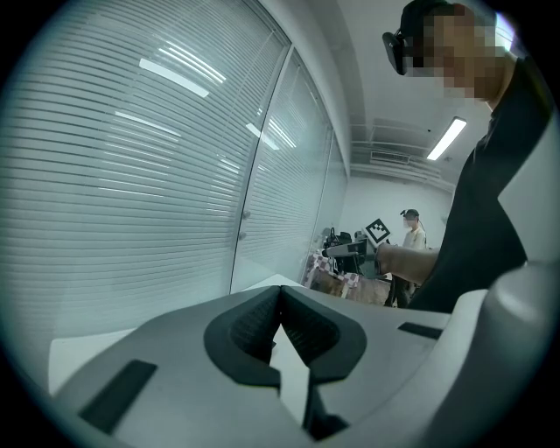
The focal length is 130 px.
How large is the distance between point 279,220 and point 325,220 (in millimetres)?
1425

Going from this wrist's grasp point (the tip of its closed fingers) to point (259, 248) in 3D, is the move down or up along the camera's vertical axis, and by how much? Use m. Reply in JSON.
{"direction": "down", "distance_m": 0.113}

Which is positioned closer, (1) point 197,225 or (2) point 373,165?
(1) point 197,225

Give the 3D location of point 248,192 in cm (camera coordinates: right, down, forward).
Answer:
(-16.7, -17.1, 67.6)

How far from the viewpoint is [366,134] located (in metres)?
2.710

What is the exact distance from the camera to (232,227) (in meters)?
0.649

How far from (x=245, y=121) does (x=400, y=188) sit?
475.3cm

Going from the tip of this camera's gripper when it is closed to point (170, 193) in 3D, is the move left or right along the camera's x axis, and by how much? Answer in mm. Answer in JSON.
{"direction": "left", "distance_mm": 392}

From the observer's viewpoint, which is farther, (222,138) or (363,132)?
(363,132)

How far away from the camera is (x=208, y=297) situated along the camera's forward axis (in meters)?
0.601

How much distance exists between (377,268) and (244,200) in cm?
62.9

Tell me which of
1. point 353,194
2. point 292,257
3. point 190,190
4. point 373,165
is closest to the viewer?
point 190,190

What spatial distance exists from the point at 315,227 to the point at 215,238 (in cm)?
147.4

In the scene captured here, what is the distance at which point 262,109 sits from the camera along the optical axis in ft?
1.955

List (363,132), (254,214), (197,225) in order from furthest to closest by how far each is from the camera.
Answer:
1. (363,132)
2. (254,214)
3. (197,225)

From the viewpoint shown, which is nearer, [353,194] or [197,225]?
[197,225]

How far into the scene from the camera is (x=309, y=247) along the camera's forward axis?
180.5 centimetres

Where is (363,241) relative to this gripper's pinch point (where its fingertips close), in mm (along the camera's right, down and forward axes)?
(207, -8, 199)

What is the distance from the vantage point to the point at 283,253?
1.175 meters

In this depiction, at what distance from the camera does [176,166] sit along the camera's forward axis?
369 mm

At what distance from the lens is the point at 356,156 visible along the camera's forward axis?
3424 millimetres

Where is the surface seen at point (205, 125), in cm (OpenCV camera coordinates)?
(-29.2, -38.4, 40.1)

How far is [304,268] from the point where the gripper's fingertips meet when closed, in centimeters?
185.3

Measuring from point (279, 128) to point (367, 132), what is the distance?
3416 mm

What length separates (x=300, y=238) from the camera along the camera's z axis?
145.4 cm

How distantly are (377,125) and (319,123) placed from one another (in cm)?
246.8

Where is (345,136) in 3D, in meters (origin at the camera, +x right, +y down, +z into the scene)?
(1.337, -1.832, 2.277)
